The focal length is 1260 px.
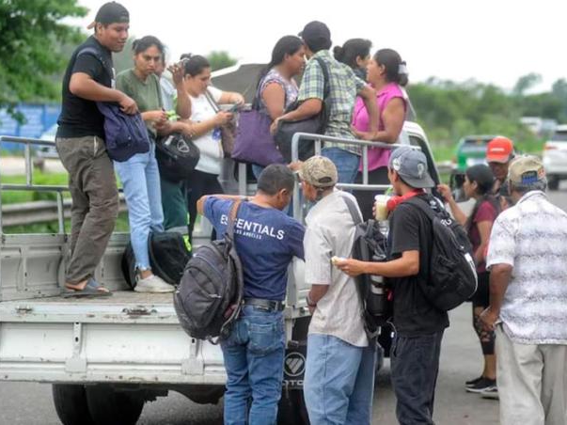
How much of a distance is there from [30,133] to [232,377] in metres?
39.1

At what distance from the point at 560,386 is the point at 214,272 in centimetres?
187

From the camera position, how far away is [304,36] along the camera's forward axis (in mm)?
8484

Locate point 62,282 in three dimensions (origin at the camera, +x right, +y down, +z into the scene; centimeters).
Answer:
(-135, 43, 778)

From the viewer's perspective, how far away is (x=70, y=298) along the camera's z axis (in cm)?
744

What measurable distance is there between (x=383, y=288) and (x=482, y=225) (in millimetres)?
3043

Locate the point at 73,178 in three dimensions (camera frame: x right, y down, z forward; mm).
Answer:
(-1282, -210, 7785)

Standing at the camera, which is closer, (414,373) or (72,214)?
(414,373)

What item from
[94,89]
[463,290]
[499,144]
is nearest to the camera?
[463,290]

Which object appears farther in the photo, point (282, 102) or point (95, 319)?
point (282, 102)

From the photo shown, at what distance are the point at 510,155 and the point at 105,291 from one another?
3505mm

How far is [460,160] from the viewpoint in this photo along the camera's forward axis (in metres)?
38.7

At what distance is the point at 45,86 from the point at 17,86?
834 millimetres

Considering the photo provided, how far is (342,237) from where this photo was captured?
20.7 feet

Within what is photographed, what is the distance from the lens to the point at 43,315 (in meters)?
7.04

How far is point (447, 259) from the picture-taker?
6141mm

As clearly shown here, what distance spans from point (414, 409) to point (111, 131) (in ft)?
8.78

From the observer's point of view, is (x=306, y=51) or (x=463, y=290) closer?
(x=463, y=290)

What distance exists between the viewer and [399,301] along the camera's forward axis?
6.25 meters

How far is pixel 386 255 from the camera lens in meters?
6.24

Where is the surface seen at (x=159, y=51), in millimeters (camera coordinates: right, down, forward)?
(-818, -1064, 8375)

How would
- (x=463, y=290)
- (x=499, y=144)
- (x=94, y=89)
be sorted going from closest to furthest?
1. (x=463, y=290)
2. (x=94, y=89)
3. (x=499, y=144)

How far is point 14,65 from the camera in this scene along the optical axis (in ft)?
67.2
